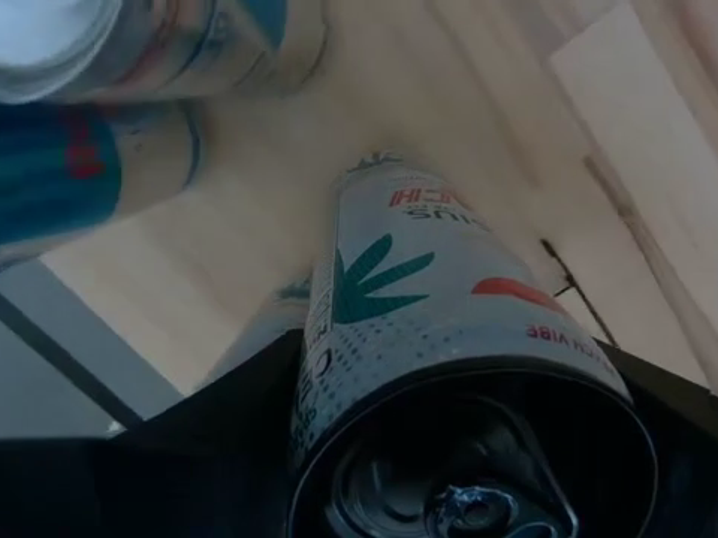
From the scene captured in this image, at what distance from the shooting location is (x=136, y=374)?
1.399 m

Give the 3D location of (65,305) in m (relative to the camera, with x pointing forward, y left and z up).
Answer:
(1.351, 0.769, -0.097)

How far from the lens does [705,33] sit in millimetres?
206

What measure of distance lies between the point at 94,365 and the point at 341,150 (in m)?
1.436

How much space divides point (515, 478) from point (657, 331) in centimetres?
24.3

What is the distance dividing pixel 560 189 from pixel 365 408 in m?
0.215

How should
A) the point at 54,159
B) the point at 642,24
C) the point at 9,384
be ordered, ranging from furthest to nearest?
1. the point at 9,384
2. the point at 642,24
3. the point at 54,159

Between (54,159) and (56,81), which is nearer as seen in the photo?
(56,81)

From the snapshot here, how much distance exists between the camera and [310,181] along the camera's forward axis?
0.216 metres

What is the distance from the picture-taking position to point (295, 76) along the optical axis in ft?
0.603

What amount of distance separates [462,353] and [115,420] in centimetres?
164.0

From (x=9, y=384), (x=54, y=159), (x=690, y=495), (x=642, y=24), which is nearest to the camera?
(x=690, y=495)

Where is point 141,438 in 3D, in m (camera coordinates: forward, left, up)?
(0.058, 0.025, -0.020)

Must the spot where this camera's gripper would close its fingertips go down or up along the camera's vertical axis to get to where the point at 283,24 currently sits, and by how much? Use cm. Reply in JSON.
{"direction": "up", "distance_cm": 8.8}

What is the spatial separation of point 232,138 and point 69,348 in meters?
1.423

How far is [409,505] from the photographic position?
71mm

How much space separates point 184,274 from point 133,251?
26mm

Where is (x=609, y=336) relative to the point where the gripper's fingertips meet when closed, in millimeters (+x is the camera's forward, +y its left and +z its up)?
(159, -124, -19)

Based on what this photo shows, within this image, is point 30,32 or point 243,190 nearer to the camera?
point 30,32

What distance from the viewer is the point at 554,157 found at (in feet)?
0.778

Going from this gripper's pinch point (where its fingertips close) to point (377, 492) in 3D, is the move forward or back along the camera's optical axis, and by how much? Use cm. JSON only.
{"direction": "back", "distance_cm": 3.6}

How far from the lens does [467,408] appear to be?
0.069 m

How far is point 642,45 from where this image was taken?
8.37 inches

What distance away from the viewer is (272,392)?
0.075m

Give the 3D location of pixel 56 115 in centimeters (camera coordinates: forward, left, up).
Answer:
(13.7, 8.0, 4.1)

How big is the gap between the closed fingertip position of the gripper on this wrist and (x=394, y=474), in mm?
41
